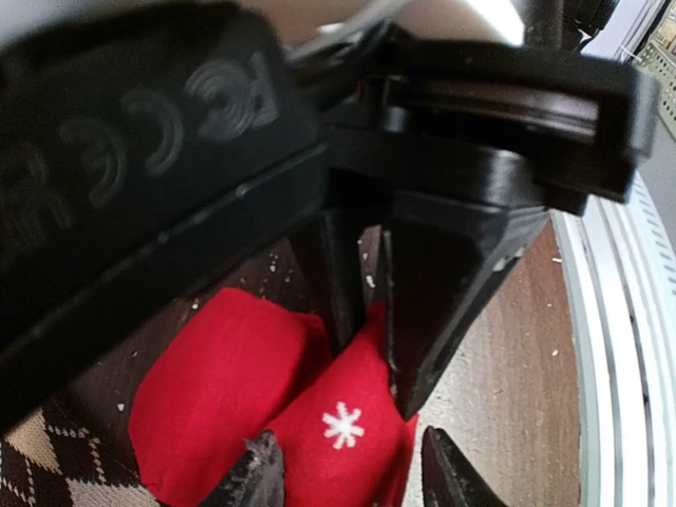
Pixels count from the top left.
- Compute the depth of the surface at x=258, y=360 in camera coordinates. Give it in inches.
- 4.5 inches
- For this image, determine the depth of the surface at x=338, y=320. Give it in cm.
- 10.0 centimetres
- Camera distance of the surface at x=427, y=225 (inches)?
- 2.3 inches
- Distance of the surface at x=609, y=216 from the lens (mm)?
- 211 millimetres
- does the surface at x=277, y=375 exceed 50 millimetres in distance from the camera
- yes
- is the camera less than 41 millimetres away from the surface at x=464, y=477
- no
